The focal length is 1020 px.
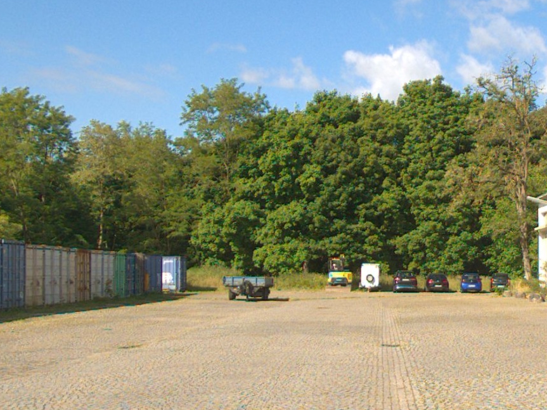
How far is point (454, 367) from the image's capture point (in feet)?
56.0

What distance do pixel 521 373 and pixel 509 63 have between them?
50.8 metres

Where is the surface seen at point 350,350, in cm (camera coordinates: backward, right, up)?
(-2272, 171, -309)

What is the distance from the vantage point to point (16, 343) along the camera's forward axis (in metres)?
26.1

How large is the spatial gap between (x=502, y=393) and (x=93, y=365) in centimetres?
969

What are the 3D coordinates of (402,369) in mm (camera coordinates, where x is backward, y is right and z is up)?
(-17535, 2229, -2720)

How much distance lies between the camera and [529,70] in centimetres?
6428

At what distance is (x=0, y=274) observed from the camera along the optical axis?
39.8m

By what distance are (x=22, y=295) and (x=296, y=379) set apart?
93.0 feet

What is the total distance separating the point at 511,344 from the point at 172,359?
735 cm

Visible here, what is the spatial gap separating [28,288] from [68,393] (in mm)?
29135

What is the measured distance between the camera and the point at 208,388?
48.0ft

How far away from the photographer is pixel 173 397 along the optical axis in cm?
1365

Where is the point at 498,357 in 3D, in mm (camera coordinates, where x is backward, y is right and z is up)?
(-18518, 4152, -2689)

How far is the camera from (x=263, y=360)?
19.6 m

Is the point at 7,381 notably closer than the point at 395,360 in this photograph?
Yes

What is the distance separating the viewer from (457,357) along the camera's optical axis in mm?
19116

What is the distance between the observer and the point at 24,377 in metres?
17.8

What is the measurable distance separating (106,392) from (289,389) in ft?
8.26
